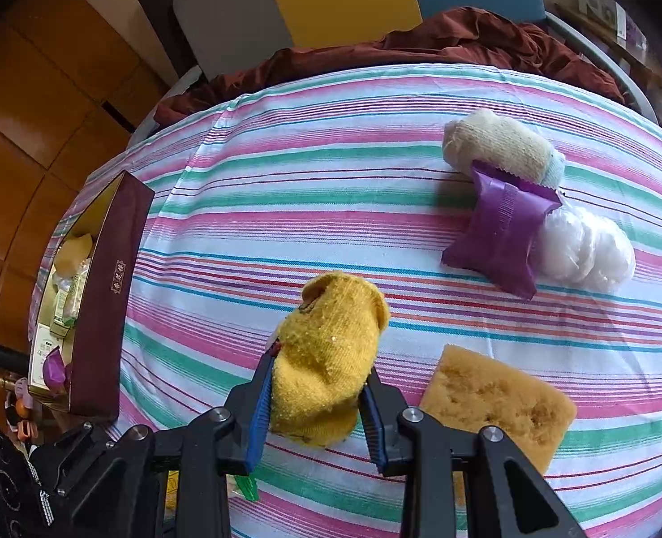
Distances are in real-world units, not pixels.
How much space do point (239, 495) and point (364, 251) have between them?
0.160 meters

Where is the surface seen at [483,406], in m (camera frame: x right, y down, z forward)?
(0.061, 0.052, 0.086)

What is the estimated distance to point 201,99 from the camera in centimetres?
44.4

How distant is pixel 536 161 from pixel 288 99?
266 mm

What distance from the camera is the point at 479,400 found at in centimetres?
8.8

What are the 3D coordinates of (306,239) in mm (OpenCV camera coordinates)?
(-16, -19, 179)

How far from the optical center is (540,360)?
0.107 meters

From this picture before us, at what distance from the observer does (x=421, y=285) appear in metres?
0.145

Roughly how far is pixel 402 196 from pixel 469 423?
138 millimetres

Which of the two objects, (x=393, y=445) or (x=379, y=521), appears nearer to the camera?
(x=393, y=445)

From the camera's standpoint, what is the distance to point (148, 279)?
22.5 cm

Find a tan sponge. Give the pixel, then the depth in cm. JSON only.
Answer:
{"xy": [496, 398], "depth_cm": 8.5}

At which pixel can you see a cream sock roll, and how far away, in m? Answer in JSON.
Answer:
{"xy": [496, 147], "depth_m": 0.125}

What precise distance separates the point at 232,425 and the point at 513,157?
0.179 metres

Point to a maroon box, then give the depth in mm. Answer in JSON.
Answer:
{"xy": [111, 299], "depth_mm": 200}

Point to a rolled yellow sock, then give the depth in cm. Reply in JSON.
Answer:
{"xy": [330, 330], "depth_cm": 9.1}

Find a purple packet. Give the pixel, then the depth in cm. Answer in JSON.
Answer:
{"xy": [500, 232], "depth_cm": 11.3}

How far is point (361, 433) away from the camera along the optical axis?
11.9 cm

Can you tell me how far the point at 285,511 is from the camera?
0.106 meters

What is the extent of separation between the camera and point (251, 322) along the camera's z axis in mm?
165

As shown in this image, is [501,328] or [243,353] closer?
[501,328]

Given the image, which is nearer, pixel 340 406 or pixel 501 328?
pixel 340 406
